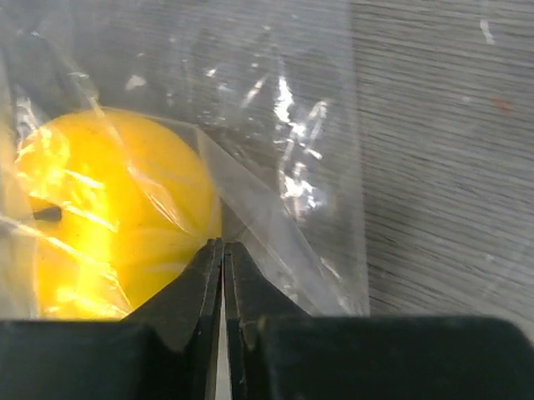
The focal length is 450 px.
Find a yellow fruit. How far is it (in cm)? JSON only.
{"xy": [135, 194], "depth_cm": 14.3}
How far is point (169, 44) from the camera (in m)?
0.20
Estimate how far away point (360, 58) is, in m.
0.16
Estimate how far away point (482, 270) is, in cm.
14.9
